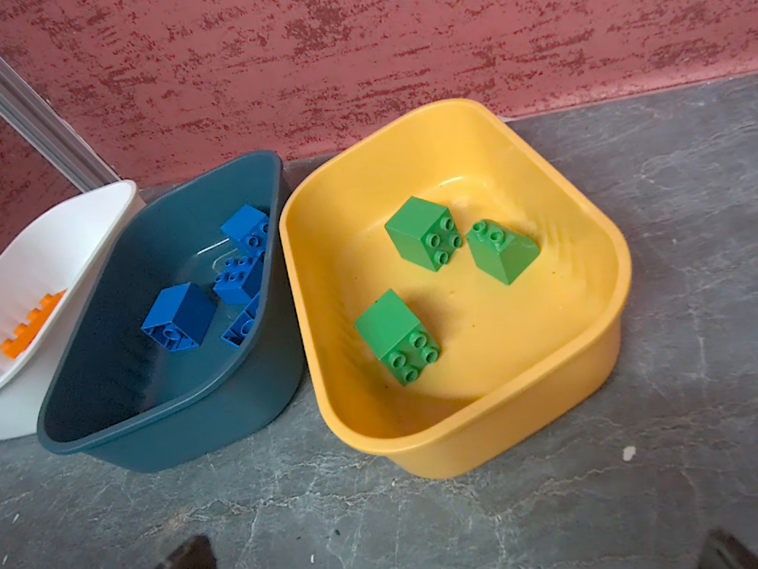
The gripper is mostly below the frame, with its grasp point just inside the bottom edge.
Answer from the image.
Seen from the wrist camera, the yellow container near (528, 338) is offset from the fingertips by 2 inches right.
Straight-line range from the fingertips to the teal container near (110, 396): 14 inches.
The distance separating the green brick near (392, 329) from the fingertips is 8 inches.
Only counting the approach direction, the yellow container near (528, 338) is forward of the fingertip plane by 7 inches.
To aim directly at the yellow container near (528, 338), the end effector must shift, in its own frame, down.
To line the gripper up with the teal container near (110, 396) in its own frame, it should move 9 inches left and 5 inches down.
